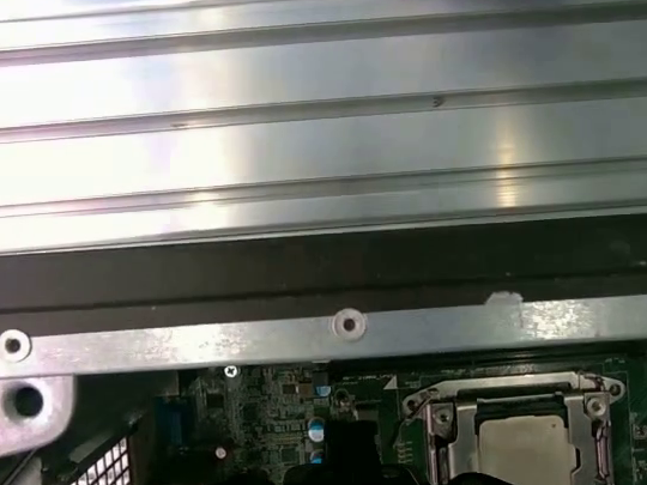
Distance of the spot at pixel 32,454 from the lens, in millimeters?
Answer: roughly 85 millimeters
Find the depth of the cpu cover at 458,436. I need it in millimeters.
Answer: roughly 211 millimeters
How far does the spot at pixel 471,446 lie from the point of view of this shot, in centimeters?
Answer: roughly 21.1 centimeters
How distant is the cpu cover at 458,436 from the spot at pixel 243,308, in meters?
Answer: roughly 0.177 meters
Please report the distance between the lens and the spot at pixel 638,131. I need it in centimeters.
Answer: roughly 24.7 centimeters
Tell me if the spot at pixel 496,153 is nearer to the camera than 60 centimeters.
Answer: yes
